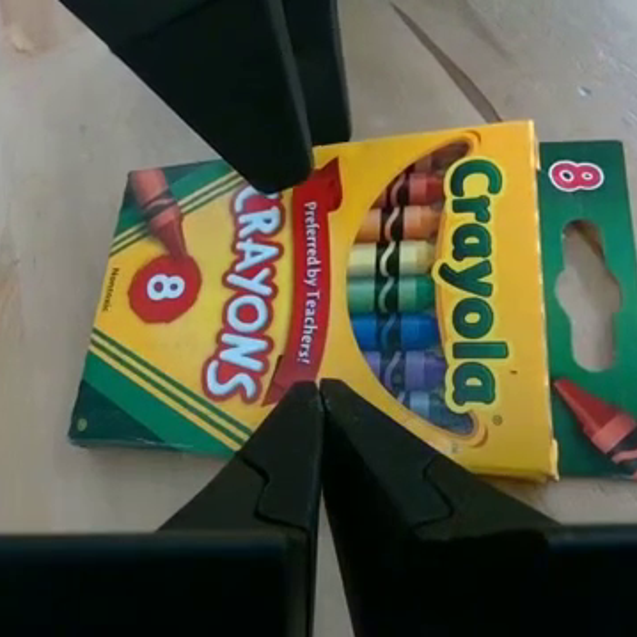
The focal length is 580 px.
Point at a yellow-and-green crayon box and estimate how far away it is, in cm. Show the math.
Location: (355, 277)
Edges: (100, 300), (542, 300)
Size in the image = 542 - 100 = 442 px
Real size ≈ 8.6 cm
Depth = focal length · real size / size in the image = 580 · 8.6 / 442 = 11.3 cm
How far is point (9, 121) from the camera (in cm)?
17.2
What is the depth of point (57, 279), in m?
0.138
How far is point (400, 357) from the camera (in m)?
0.101
